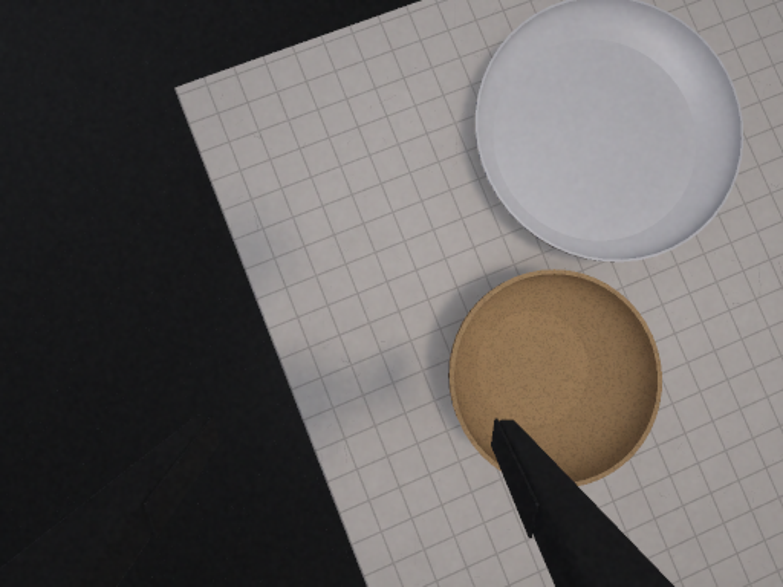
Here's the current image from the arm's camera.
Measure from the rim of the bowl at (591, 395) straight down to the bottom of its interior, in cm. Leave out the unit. 3.1
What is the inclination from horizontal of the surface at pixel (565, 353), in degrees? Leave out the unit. 0
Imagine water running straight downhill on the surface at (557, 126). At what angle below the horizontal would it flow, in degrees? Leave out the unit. 0
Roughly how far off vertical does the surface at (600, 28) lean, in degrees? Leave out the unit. 60
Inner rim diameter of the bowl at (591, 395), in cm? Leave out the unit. 12.8
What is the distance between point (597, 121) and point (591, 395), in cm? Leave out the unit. 20.2
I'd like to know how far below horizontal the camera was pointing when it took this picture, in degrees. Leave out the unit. 87
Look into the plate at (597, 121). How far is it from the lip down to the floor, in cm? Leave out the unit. 1.6
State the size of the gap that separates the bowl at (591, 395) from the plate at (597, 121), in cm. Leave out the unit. 1.8
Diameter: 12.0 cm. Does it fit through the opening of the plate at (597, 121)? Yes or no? yes
